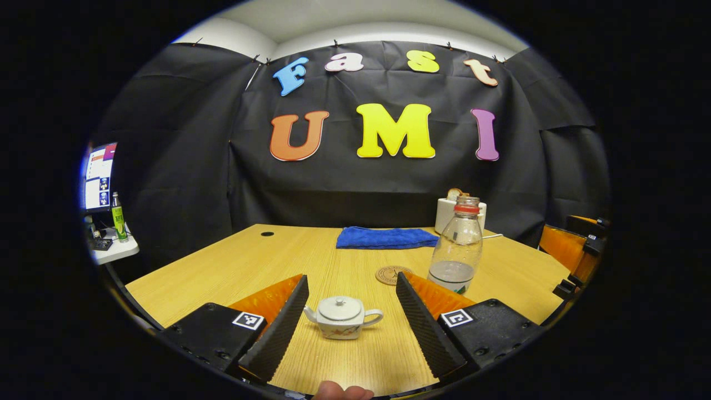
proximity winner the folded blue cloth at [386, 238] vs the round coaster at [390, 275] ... the round coaster
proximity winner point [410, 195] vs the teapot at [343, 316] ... the teapot at [343, 316]
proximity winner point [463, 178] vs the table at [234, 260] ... the table at [234, 260]
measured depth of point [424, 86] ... 67.7 centimetres
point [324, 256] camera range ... 47.1 centimetres
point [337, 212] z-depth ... 77.3 centimetres
